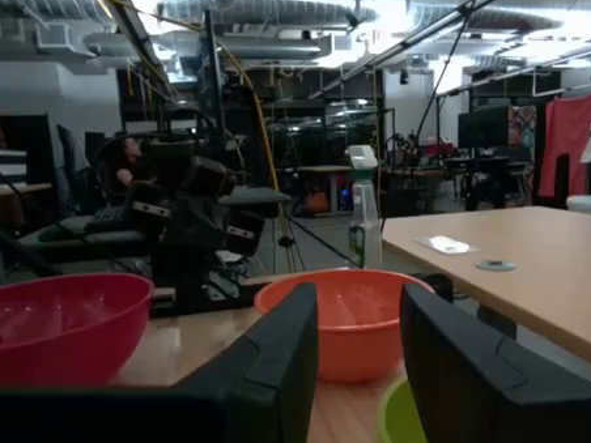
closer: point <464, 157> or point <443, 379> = point <443, 379>
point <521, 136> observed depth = 4.01 m
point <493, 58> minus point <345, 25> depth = 0.77 m
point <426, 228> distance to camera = 1.23 m
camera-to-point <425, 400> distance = 0.08 m
